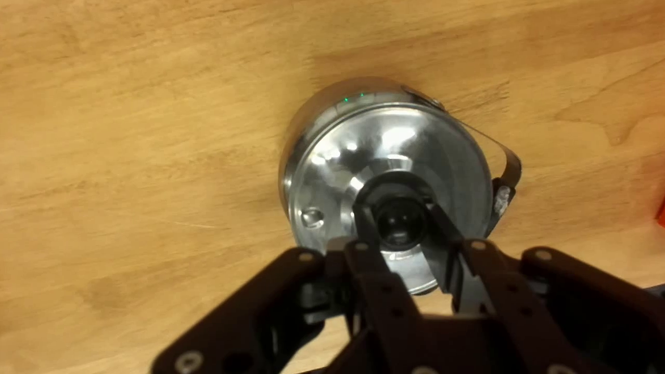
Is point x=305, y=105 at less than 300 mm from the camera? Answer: yep
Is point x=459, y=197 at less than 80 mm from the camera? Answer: nope
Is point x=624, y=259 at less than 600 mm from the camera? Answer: yep
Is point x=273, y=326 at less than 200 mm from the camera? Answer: yep
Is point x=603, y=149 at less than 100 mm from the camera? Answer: nope
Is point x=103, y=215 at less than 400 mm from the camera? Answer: yep
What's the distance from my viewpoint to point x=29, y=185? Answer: 261 mm
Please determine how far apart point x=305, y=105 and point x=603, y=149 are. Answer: 231 mm
